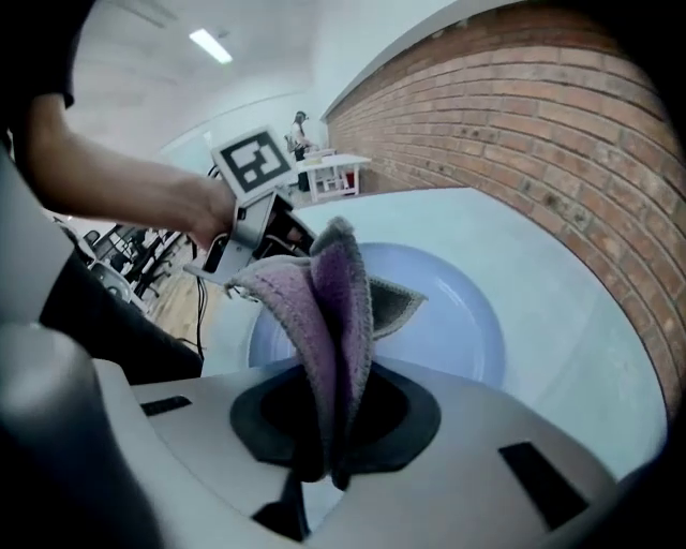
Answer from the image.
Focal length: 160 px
1. Is the plate at x=451, y=312 further away from the camera than pixel x=332, y=129?
A: No B: Yes
A
2. Let me know the depth of pixel x=382, y=260.
A: 11.6 centimeters B: 22.3 centimeters C: 6.1 centimeters D: 42.7 centimeters
B
3. Need depth of pixel x=401, y=356 from the camera.
A: 7.9 centimeters B: 14.5 centimeters C: 26.7 centimeters
B
4. how far away is the plate at x=451, y=312 from pixel x=257, y=201
A: 23.4 centimeters B: 50.5 centimeters C: 236.0 centimeters D: 109.2 centimeters
A
5. i need the depth for pixel x=369, y=235
A: 31.6 centimeters B: 19.8 centimeters
A
